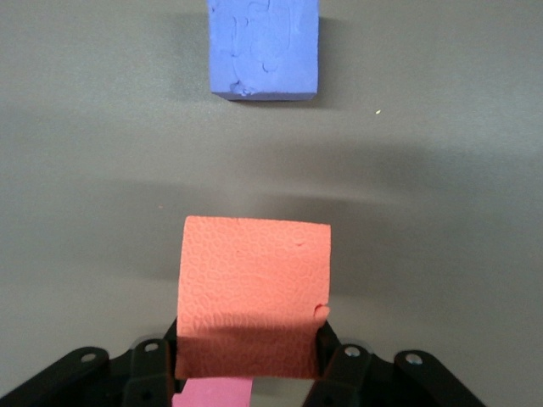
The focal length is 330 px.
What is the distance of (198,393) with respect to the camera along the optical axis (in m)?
0.240

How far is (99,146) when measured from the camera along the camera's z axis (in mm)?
253

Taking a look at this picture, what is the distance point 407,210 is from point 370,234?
3.5 cm

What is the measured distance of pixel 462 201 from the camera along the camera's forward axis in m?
0.257

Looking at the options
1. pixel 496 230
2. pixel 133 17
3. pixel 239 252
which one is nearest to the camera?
pixel 239 252

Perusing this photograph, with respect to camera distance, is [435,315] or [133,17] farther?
[435,315]

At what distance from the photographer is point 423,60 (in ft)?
0.765

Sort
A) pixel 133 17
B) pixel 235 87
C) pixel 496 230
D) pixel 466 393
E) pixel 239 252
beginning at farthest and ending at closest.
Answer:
pixel 496 230 → pixel 133 17 → pixel 235 87 → pixel 239 252 → pixel 466 393

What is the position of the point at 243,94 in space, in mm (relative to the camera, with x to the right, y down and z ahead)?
(-18, -67, 194)

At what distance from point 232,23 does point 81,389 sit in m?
0.181

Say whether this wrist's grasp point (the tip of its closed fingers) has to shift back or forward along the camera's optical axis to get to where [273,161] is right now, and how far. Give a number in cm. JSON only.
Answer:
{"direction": "forward", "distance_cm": 8.9}

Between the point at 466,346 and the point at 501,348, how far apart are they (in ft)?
0.102

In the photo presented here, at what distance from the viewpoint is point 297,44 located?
0.603 ft

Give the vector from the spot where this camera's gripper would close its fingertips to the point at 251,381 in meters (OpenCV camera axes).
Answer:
(-0.006, 0.063, 0.070)

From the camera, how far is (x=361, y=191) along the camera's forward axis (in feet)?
0.843

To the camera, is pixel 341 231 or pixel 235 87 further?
pixel 341 231

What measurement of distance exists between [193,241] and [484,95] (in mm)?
235

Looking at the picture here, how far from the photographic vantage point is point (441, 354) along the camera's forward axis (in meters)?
0.290

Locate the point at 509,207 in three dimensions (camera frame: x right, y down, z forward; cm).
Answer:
(18.6, 0.0, 25.7)

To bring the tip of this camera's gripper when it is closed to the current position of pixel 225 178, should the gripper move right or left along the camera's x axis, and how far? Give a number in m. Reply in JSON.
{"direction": "left", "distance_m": 0.028}

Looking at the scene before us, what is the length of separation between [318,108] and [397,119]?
0.059 m

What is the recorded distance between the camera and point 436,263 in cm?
27.0

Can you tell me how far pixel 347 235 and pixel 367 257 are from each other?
0.026 m

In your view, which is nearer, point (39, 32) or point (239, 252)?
point (239, 252)

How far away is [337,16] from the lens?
22.8cm

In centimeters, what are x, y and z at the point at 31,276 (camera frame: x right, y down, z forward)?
(-21.0, 6.0, 28.2)

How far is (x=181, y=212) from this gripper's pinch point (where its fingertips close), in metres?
0.133
